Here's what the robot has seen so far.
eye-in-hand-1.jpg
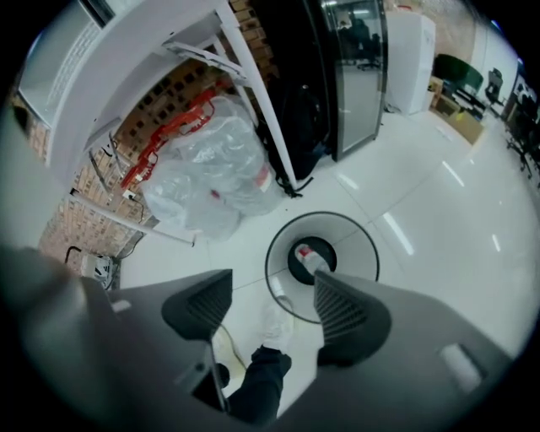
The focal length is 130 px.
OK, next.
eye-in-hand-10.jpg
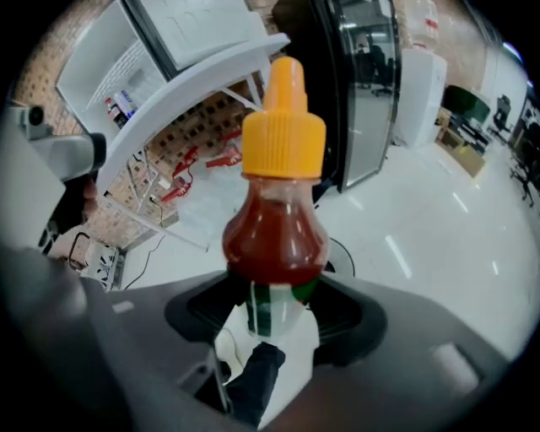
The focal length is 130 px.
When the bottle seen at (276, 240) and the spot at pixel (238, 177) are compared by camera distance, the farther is the spot at pixel (238, 177).
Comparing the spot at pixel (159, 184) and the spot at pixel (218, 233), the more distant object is the spot at pixel (159, 184).
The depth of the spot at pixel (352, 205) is 69 cm.
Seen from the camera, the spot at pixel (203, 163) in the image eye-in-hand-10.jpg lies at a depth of 62 cm.
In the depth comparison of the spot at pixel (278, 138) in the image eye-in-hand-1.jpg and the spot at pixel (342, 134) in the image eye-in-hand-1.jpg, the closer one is the spot at pixel (278, 138) in the image eye-in-hand-1.jpg.
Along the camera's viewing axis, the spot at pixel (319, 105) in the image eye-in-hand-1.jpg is 41 cm out.
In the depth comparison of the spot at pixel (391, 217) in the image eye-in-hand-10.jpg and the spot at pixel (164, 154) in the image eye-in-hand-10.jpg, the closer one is the spot at pixel (391, 217) in the image eye-in-hand-10.jpg.
